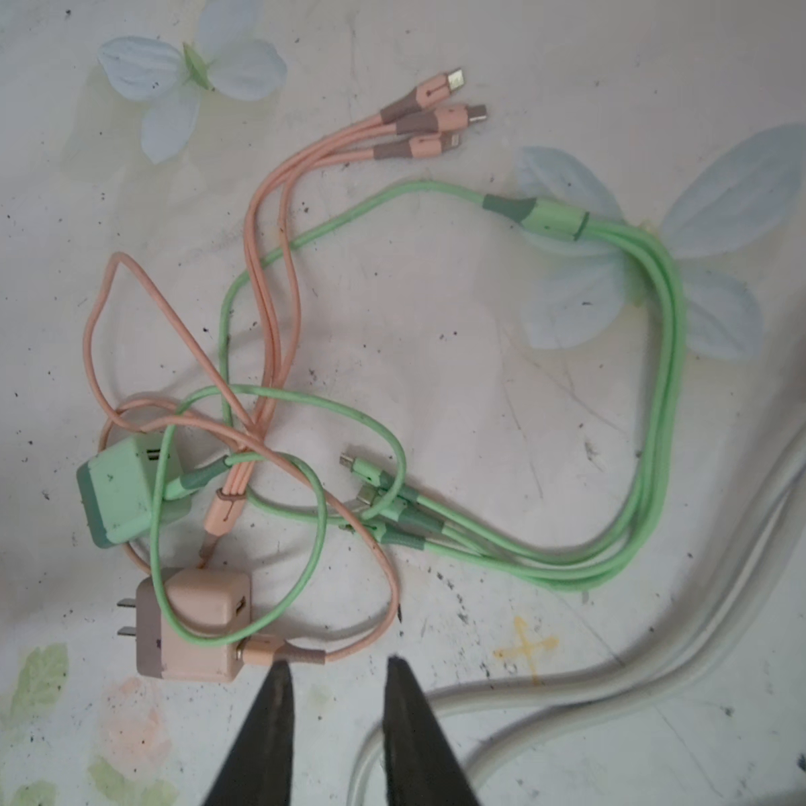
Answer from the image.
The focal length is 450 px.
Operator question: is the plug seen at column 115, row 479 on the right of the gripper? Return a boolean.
false
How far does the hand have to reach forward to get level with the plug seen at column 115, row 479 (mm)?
Looks like 113 mm.
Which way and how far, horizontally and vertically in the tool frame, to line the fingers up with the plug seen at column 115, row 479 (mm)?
Go 105 mm to the left and 29 mm down.
